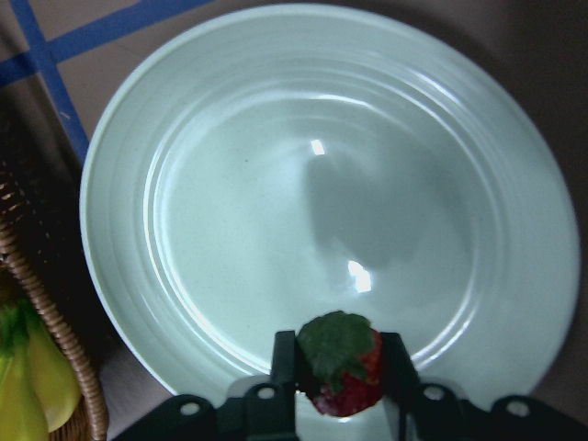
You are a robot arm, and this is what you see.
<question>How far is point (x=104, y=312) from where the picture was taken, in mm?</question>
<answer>237 mm</answer>
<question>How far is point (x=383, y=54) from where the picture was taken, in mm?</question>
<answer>143 mm</answer>
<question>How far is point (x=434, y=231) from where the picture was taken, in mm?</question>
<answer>173 mm</answer>
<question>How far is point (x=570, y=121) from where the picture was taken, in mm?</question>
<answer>152 mm</answer>
